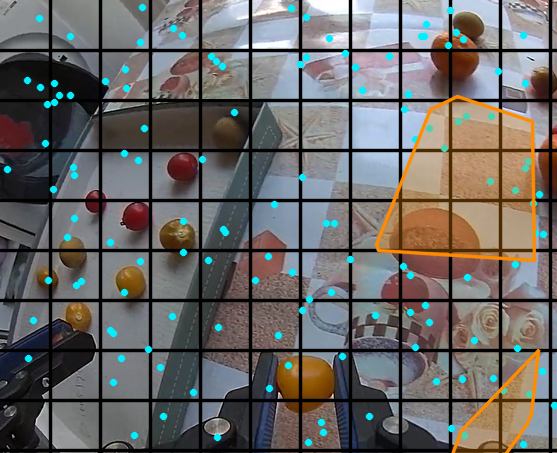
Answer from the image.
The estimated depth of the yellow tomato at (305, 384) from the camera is 10.4 cm.
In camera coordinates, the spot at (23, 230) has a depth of 79.8 cm.
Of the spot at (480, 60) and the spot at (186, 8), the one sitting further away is the spot at (186, 8).
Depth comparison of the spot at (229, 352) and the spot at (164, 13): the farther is the spot at (164, 13).
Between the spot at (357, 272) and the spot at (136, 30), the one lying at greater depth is the spot at (136, 30).
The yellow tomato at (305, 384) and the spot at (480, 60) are 26.5 cm apart.
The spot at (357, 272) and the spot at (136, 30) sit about 146.5 cm from each other.
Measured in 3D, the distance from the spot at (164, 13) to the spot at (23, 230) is 76.9 cm.
